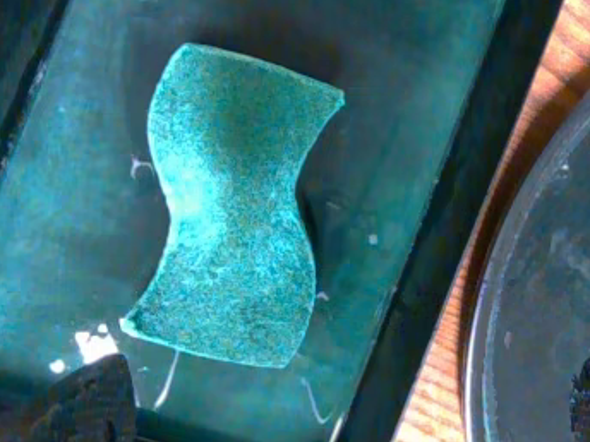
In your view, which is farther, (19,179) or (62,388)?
(19,179)

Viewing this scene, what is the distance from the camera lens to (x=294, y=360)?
0.26 metres

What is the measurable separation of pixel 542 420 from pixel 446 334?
0.220 feet

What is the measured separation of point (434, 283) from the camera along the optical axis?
23.2 centimetres

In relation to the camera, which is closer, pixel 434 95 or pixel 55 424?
pixel 55 424

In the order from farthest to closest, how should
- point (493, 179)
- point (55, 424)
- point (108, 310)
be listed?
1. point (108, 310)
2. point (493, 179)
3. point (55, 424)

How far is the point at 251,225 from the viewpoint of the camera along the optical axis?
0.23m

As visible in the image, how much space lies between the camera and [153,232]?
24.3 centimetres

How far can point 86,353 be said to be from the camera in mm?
247

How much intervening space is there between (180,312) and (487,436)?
15.4 cm

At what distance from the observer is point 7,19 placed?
0.671 feet

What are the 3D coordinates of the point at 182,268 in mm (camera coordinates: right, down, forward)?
(-43, 18, 227)

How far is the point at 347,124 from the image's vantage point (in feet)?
0.80

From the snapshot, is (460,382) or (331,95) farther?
(460,382)

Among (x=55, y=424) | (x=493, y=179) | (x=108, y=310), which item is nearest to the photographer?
(x=55, y=424)

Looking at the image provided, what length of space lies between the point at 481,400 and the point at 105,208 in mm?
187

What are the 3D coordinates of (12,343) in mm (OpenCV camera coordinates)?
(-114, 50, 244)

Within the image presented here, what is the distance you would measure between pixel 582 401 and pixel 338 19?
0.631ft

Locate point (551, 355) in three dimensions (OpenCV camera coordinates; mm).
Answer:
(126, 66, 264)

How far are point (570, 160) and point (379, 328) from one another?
121 millimetres

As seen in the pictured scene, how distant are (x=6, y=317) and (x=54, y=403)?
18.5 cm

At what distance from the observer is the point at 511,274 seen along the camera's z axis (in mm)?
257

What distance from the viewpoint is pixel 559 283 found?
0.853 ft
